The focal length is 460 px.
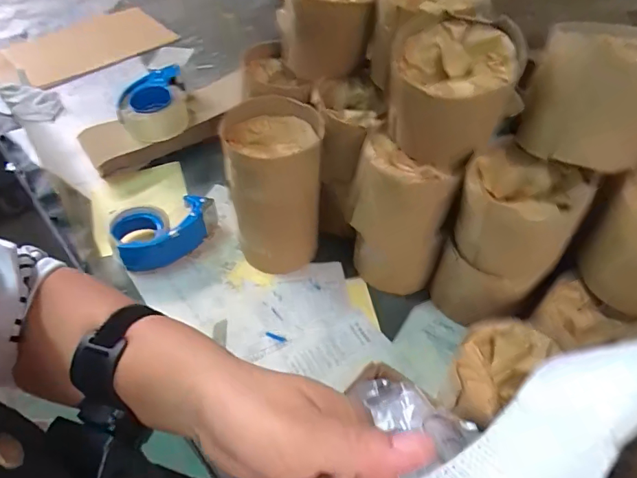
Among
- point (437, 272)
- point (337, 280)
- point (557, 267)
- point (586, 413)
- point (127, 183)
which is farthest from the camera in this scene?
point (127, 183)

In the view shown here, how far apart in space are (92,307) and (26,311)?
0.043 metres

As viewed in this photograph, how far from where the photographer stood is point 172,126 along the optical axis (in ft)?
2.573

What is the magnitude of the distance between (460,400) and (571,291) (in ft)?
0.580

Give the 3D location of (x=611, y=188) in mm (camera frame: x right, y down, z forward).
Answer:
(289, -51, 475)

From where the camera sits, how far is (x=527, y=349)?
48.3cm

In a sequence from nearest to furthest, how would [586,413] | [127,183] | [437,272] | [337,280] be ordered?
[586,413]
[437,272]
[337,280]
[127,183]

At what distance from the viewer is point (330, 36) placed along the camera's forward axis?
587 mm

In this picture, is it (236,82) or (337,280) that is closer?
(337,280)

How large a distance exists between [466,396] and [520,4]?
48.5cm

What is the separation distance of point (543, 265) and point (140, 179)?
0.644 metres

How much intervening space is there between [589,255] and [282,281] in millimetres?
377

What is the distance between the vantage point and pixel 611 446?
0.372 metres

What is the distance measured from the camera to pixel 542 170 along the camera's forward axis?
1.639 ft

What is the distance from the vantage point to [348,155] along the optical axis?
0.617m

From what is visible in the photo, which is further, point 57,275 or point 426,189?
point 426,189

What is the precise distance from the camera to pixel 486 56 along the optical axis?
0.467 m

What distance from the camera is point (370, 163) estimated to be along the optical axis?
0.511 metres

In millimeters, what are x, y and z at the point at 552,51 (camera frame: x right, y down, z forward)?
(220, -177, 448)

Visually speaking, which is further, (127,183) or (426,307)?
(127,183)

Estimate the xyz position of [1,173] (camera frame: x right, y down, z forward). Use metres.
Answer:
(-1.188, -0.244, 1.625)

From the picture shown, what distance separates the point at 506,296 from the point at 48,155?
2.830 feet

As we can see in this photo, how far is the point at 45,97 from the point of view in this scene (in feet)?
3.127
